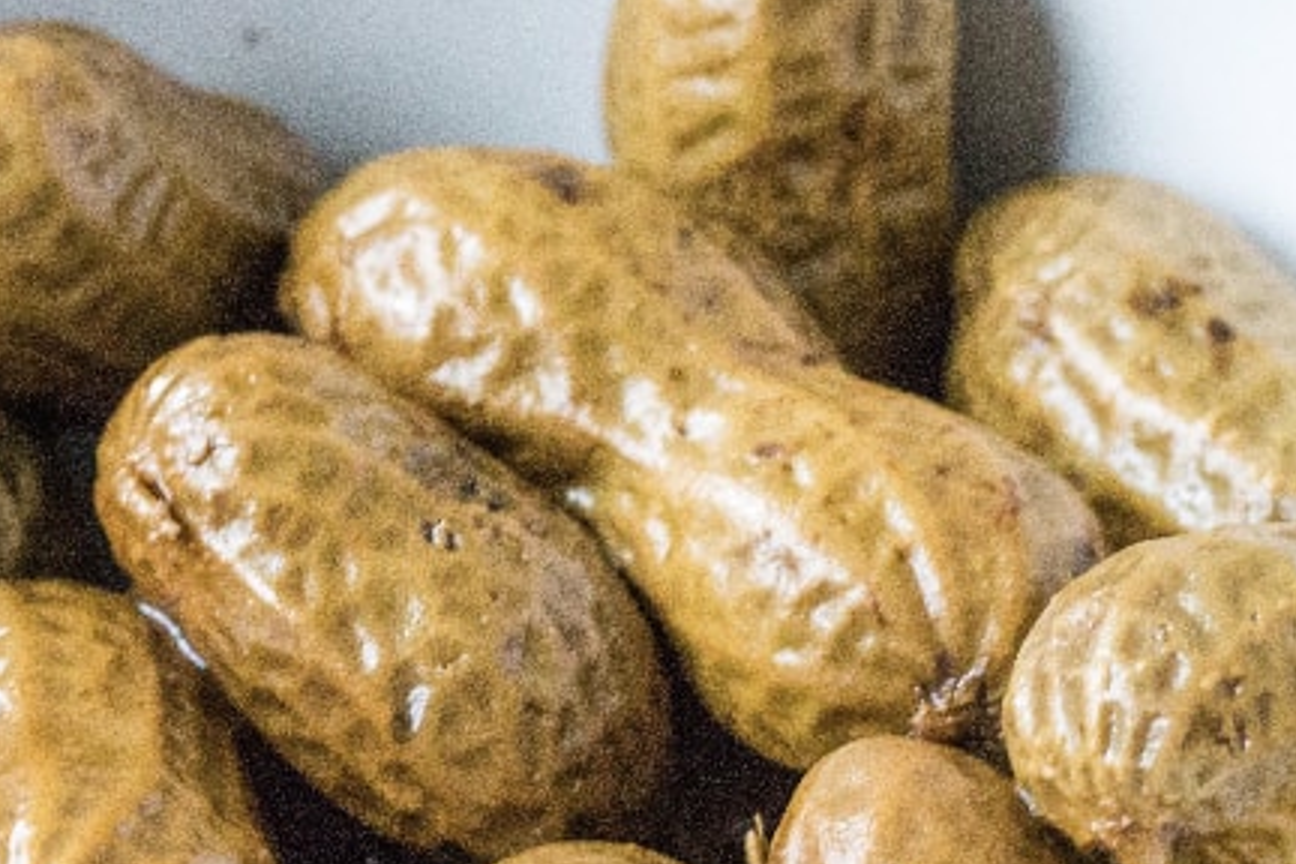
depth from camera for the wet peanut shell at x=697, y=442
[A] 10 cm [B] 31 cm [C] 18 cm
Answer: [C] 18 cm
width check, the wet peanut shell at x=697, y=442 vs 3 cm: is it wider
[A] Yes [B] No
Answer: [B] No
